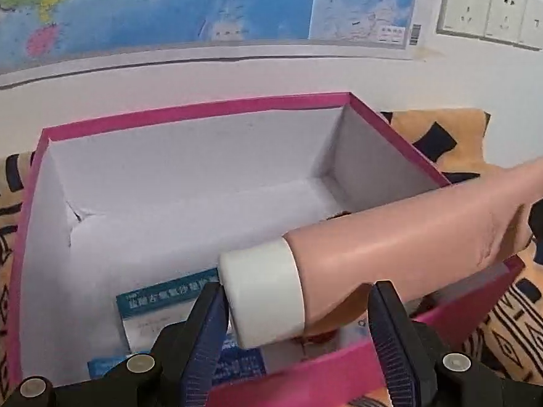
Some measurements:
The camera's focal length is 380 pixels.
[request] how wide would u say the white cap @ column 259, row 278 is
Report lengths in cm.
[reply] 2 cm
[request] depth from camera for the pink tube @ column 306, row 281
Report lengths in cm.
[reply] 11 cm
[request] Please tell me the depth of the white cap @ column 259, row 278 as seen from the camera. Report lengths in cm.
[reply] 11 cm
